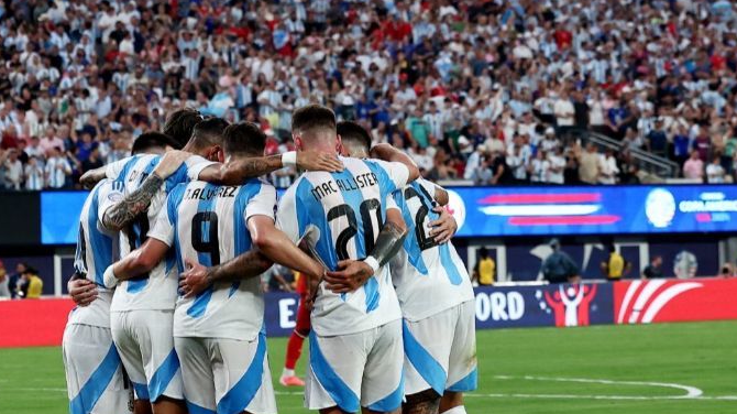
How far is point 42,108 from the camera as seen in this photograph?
4400cm

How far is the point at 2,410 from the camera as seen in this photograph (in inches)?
902

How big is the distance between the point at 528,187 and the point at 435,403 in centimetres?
3574

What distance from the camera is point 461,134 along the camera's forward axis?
48.0 m

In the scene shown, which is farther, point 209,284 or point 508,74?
point 508,74

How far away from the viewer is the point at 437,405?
11819 mm

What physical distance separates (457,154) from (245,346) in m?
36.6

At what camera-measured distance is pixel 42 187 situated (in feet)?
138

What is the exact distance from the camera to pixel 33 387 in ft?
87.2

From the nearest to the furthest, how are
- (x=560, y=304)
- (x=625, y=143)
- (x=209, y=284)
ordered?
(x=209, y=284), (x=560, y=304), (x=625, y=143)

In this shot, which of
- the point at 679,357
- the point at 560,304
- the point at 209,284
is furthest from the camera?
the point at 560,304

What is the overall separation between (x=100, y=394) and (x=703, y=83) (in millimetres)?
44784

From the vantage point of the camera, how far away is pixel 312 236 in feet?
36.2

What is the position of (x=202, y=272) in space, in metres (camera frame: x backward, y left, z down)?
(-10.95, 0.90, 0.36)

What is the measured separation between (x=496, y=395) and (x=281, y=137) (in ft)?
72.7

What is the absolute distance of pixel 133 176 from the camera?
37.7ft

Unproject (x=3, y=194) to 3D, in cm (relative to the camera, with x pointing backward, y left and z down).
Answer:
(-4146, 752, -26)

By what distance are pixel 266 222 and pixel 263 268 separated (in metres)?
0.30

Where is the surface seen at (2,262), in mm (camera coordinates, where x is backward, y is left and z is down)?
(-43206, 7865, 1194)

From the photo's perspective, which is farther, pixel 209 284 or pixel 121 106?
pixel 121 106

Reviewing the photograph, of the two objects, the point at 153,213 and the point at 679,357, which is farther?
the point at 679,357

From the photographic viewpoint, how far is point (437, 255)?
11963mm

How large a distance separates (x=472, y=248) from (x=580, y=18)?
11506mm
